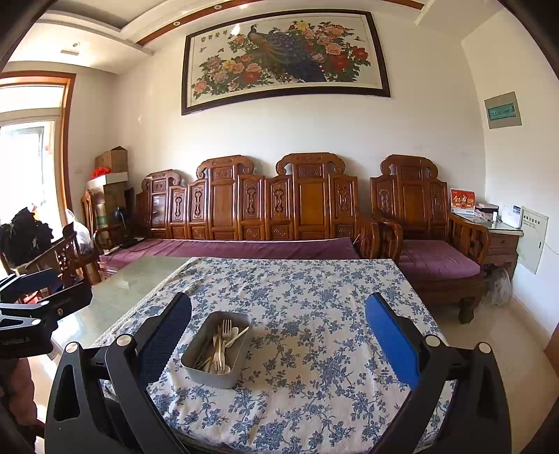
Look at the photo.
What distance separates the armchair at (430, 244) from the camera? 124.9 cm.
Check whether the distance from the camera to the floral tablecloth at (314, 297) is below 100 cm. True or false? True.
What distance separates the grey metal tray at (224, 379) from the camera? 34.6 cm.
Determine whether the spot at pixel (210, 379) or the spot at pixel (285, 313) is closer to the camera. The spot at pixel (210, 379).
Would the spot at pixel (275, 276) be farther from the viewpoint than the spot at pixel (98, 224)? True or false? False.
